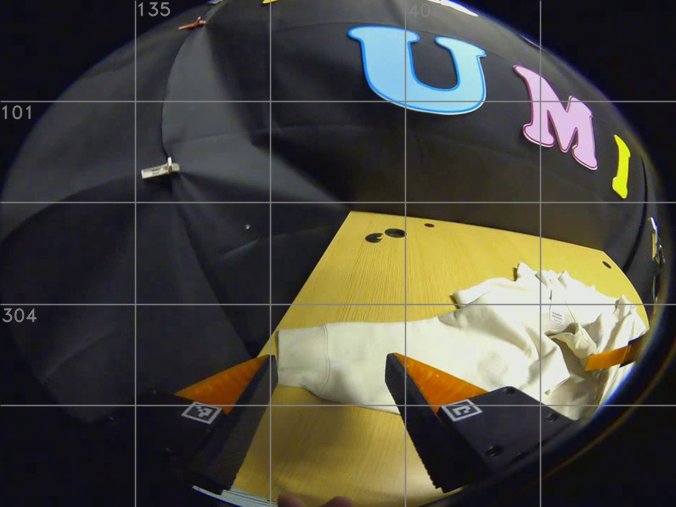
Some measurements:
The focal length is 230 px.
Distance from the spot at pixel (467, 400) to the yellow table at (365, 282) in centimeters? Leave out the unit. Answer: 30.6
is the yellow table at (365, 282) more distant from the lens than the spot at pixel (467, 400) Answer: yes
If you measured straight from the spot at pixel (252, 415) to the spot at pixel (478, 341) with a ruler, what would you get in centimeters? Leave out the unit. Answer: 27.2
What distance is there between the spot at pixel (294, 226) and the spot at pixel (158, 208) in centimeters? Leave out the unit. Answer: 38.6
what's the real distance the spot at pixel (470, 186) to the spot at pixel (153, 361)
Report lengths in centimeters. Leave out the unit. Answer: 94.8
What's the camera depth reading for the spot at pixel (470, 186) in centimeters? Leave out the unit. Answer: 51.7
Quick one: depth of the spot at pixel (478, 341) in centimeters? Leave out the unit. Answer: 22.8
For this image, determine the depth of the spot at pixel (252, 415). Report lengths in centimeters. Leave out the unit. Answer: 7.4
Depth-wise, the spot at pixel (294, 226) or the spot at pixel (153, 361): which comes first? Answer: spot at pixel (153, 361)
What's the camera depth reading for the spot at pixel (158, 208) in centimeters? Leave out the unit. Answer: 39.5
